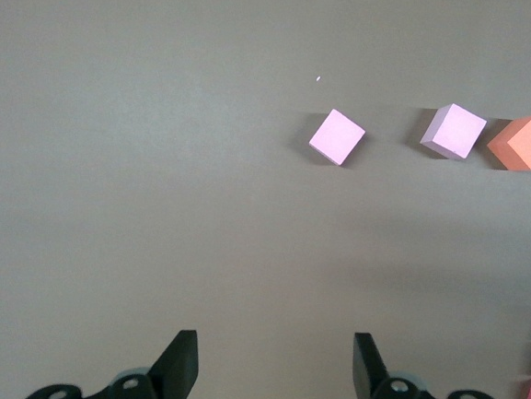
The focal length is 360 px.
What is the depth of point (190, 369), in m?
0.15
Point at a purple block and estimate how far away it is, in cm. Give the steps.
Position in the image: (453, 132)
Edges: (441, 154), (465, 110)
Apparent span = sqrt((465 - 441)^2 + (154 - 110)^2) = 50 px
Actual span ≈ 7.4 cm
Distance from the camera = focal length * actual span / apparent span = 360 * 7.4 / 50 = 53.3 cm
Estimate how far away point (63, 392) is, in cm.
10.3
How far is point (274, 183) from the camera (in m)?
0.61
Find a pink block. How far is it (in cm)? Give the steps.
Position in the image: (338, 135)
Edges: (324, 154), (349, 120)
Apparent span = sqrt((349 - 324)^2 + (154 - 120)^2) = 42 px
Actual span ≈ 6.3 cm
Distance from the camera = focal length * actual span / apparent span = 360 * 6.3 / 42 = 54.0 cm
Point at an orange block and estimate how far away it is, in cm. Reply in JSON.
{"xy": [526, 141], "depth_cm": 53.9}
